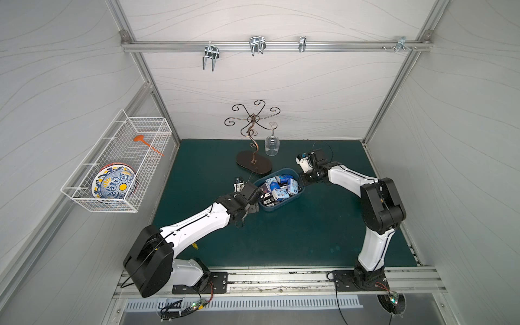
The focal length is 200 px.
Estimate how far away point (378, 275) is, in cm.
67.2
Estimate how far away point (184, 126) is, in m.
1.171
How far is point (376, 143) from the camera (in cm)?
120.1
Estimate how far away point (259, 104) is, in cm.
93.8
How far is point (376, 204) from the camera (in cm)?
52.2
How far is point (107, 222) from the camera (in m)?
0.701
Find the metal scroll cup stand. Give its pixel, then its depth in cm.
(254, 161), 111.1 cm
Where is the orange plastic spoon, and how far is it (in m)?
(139, 137), 0.794 m
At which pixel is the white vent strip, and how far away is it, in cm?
(213, 303), 71.4 cm
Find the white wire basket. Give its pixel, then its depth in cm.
(119, 172), 63.1 cm
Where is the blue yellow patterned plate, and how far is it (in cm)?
(113, 181), 63.2 cm
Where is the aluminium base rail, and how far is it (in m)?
(252, 280), 0.761 m
